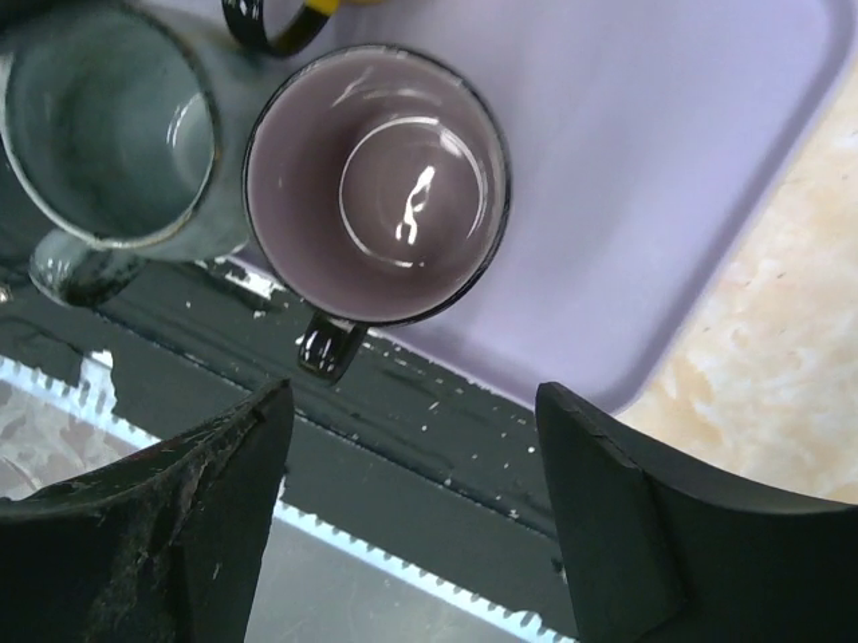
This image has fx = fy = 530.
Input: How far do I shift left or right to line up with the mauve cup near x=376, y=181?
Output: Left 19 millimetres
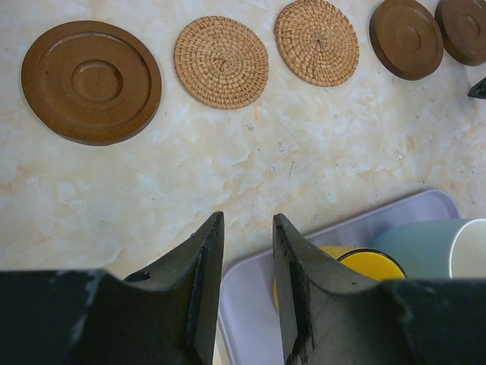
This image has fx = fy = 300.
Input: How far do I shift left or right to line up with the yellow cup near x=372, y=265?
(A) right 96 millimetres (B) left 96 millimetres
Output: A
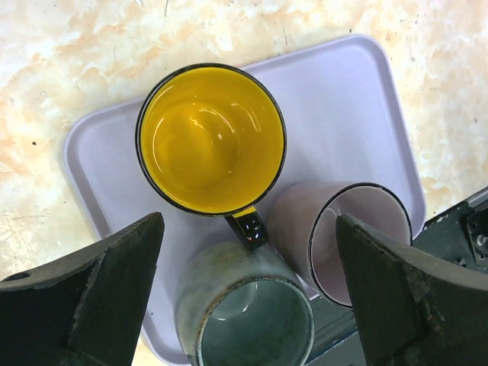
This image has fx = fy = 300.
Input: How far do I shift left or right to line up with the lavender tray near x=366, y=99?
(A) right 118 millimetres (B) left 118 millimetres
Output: A
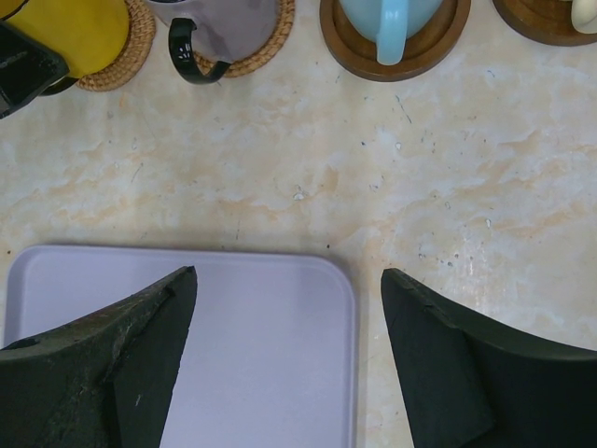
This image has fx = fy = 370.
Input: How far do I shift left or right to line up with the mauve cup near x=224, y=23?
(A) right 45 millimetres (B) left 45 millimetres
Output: B
